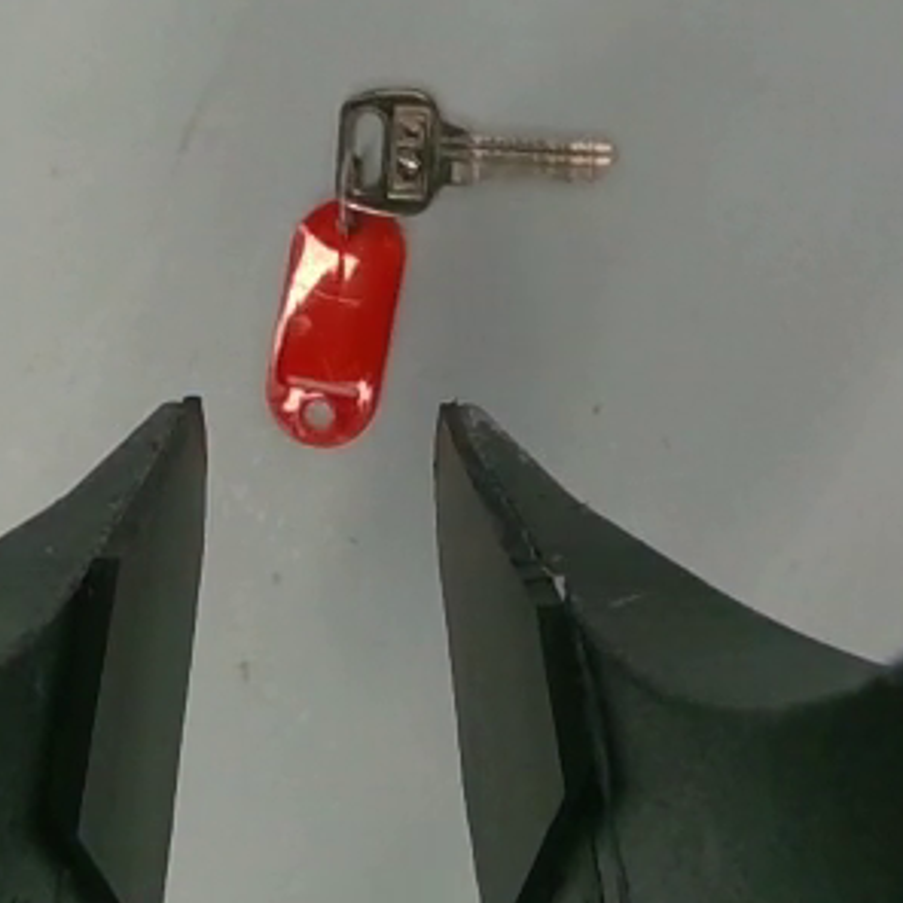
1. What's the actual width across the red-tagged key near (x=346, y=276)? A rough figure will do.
Approx. 2 cm
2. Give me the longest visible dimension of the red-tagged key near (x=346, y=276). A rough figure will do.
Approx. 5 cm
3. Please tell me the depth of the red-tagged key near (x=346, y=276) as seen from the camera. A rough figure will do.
Approx. 23 cm
